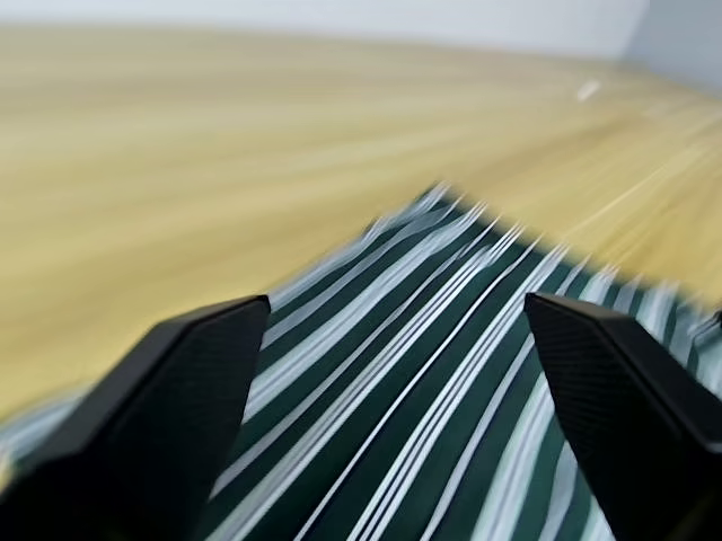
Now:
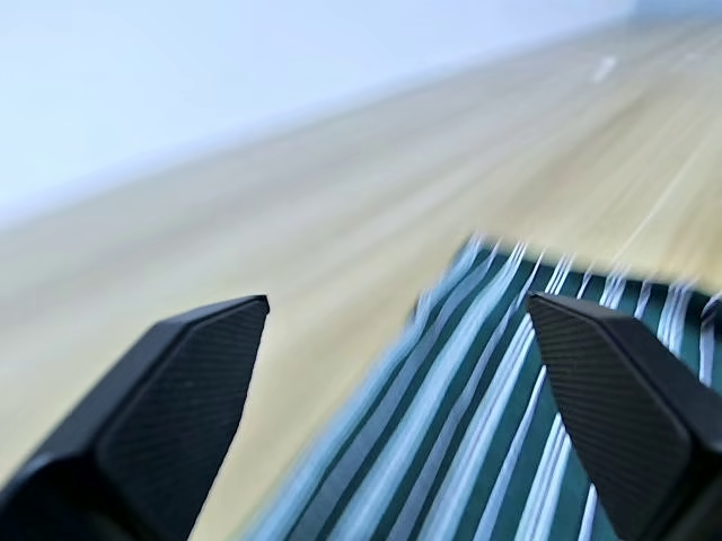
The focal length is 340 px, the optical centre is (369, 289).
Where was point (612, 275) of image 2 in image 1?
[559, 249]
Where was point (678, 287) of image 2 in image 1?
[609, 276]
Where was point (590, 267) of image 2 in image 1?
[544, 239]
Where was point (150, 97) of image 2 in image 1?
out of view
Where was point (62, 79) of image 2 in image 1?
out of view
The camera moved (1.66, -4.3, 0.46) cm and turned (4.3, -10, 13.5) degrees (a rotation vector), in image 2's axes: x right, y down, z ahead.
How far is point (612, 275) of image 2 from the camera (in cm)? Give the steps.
Match in image 1: (559, 249)
Lens distortion: small
Corrected for the turn = (559, 249) rotated by (-4.3, 10, -13.5) degrees = (629, 216)
Shift in y = 216 − 275 = -59 px
Pixels from centre = 216 − 289 = -73 px
Depth = (focal length × move down − pixels from centre × move ahead) / shift = (340 × (-4.3) − (-73) × 0.46) / (-59) = (-1462 − (-33.58)) / (-59) = -1428.42 / (-59) = 24.2 cm
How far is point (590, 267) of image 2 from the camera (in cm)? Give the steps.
Match in image 1: (544, 239)
Lens distortion: small
Corrected for the turn = (544, 239) rotated by (-4.3, 10, -13.5) degrees = (608, 210)
Shift in y = 210 − 267 = -57 px
Pixels from centre = 210 − 289 = -79 px
Depth = (focal length × move down − pixels from centre × move ahead) / shift = (340 × (-4.3) − (-79) × 0.46) / (-57) = (-1462 − (-36.34)) / (-57) = -1425.66 / (-57) = 25.0 cm
